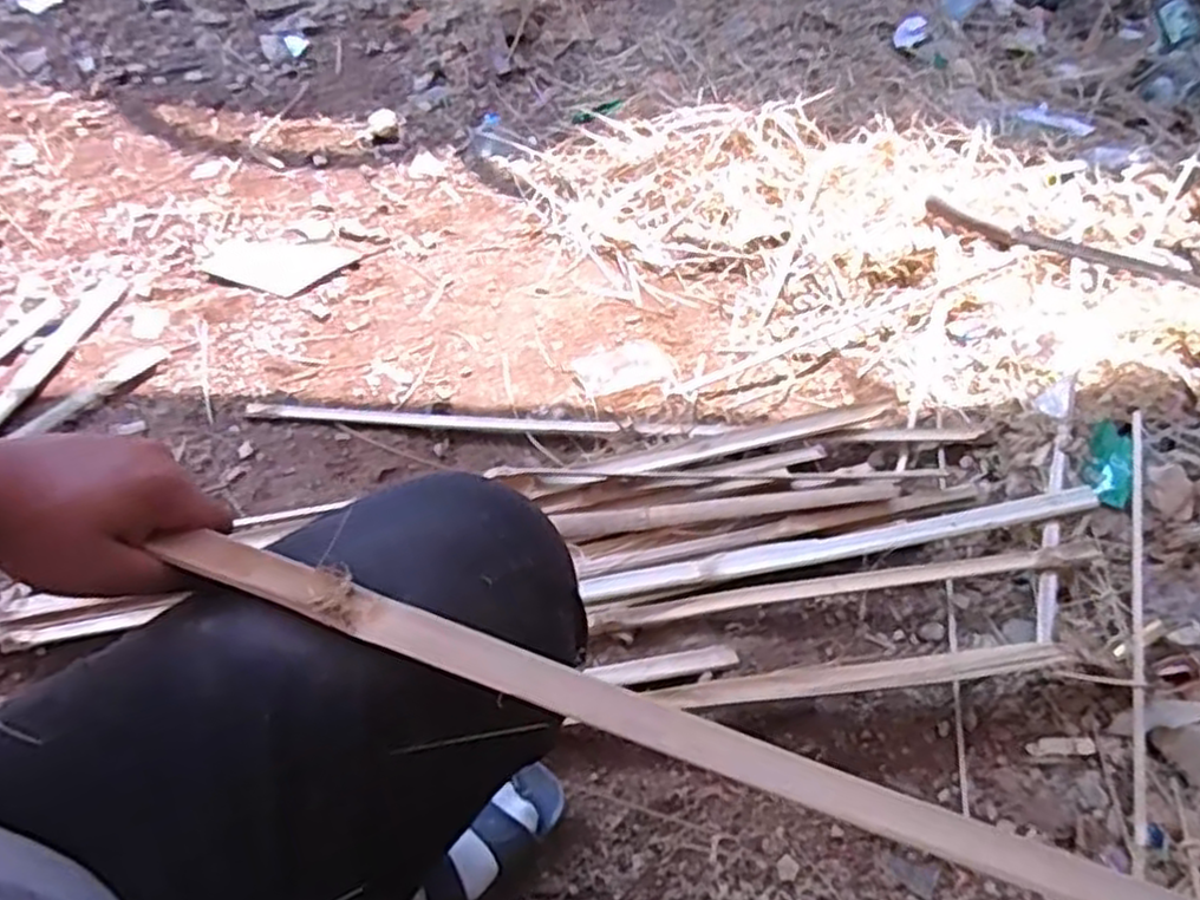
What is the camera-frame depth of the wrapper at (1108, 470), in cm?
100.7
